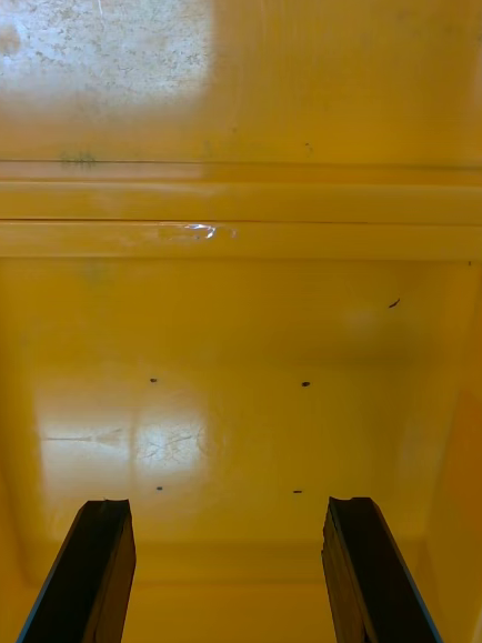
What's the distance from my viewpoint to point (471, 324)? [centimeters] The camera is 26.4 centimeters from point (471, 324).
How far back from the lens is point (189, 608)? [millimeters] Roughly 328 millimeters from the viewpoint.
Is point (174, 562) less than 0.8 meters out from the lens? Yes
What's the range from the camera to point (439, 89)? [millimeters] 214 millimeters.
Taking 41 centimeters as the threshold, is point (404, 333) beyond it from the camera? No
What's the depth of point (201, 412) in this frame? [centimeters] Point (201, 412) sits about 28.0 centimeters away.
